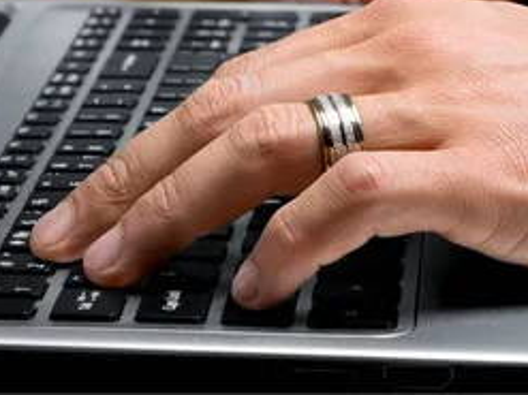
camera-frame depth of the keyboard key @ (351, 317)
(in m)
Estimated at 0.506 m.
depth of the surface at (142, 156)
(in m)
Estimated at 0.548 m.
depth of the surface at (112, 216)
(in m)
Estimated at 0.541 m.
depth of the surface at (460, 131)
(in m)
Estimated at 0.534 m.
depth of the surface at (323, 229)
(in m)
Estimated at 0.511 m.
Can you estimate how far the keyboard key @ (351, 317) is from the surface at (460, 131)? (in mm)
About 53 mm, straight-line.
